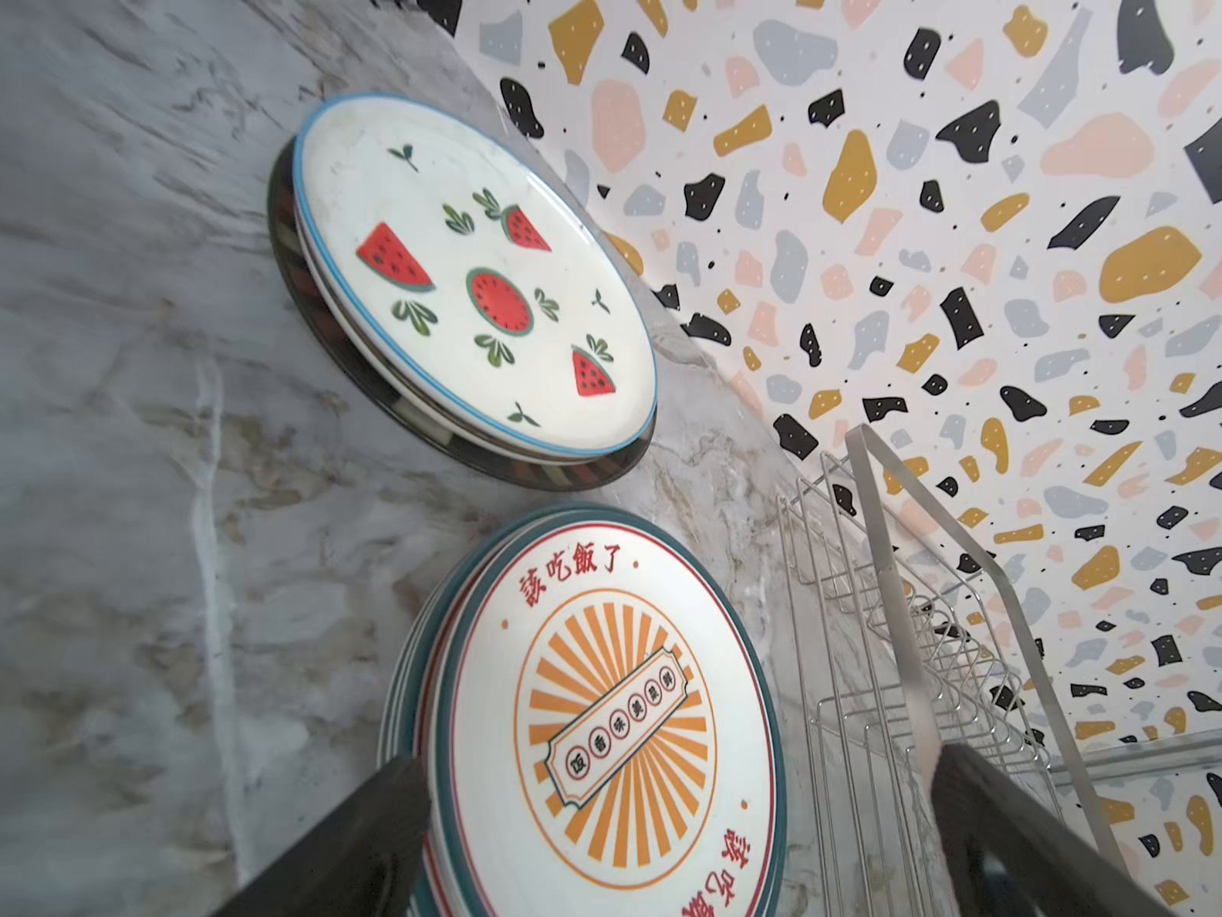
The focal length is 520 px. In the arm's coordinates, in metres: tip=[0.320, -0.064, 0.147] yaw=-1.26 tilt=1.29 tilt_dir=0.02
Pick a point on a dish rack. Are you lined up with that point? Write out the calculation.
Dish rack: pixel (906, 680)
Spot straight below the gripper: (371, 868)
Offset right in the image ≈ 0.193 m
Offset up in the image ≈ 0.079 m
Image right, in the arm's axes = (cos(yaw), sin(yaw)) = (cos(-1.26), sin(-1.26)) = (0.306, -0.952)
Image up, in the arm's axes = (-sin(yaw), cos(yaw)) = (0.952, 0.306)
Move = offset right × image right + offset up × image up = 0.193 × (0.306, -0.952) + 0.079 × (0.952, 0.306) = (0.134, -0.160) m
New position = tip + move = (0.320, -0.064) + (0.134, -0.160) = (0.454, -0.224) m
Distance to move = √(0.134² + (-0.160)²) = 0.209 m
Lined up (within 0.02 m)? 0.209 ≥ 0.02, so no
